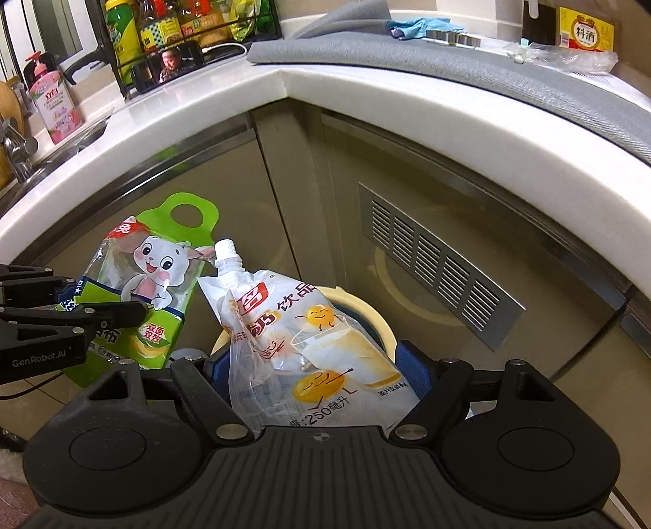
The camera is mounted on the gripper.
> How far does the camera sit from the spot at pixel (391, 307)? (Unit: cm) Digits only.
44.5
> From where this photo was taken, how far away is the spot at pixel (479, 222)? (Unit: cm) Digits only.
21.1
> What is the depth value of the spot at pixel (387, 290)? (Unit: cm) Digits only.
43.1
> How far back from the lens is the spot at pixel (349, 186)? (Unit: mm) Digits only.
366
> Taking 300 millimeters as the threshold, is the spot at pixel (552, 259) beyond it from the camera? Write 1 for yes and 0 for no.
0
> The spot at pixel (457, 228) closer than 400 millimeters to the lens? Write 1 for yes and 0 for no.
1
